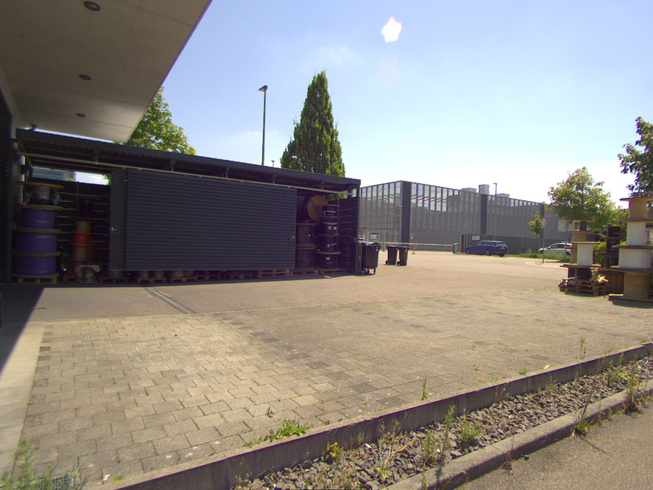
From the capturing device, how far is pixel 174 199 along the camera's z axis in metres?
11.9

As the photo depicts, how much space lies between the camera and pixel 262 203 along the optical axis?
13.4 m

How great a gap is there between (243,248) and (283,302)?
224 inches

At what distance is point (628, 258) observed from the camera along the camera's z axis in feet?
34.7

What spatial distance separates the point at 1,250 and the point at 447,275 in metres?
13.3

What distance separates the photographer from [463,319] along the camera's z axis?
6902mm

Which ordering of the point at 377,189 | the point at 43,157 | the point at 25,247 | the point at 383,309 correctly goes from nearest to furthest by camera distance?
the point at 383,309 → the point at 25,247 → the point at 43,157 → the point at 377,189

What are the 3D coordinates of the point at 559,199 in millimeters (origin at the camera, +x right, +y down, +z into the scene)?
(18172, -3432, 31221)

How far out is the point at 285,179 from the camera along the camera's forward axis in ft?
52.5

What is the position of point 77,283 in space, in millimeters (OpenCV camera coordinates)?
(-6272, 940, 10141)

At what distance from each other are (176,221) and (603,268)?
13.0 meters

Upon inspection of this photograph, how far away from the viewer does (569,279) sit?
38.8 feet

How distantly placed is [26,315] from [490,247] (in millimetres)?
37885

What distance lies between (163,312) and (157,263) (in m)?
5.67

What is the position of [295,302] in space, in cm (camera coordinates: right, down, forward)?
(-63, 112, 815)

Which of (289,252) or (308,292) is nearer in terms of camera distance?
(308,292)

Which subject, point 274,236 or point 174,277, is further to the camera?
point 274,236

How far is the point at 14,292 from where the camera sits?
823cm

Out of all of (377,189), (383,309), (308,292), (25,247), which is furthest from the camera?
(377,189)

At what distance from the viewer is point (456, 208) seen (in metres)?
60.6

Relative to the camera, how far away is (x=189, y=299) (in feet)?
26.6

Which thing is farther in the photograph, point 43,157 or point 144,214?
point 43,157

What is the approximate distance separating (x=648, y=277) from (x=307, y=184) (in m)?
12.1
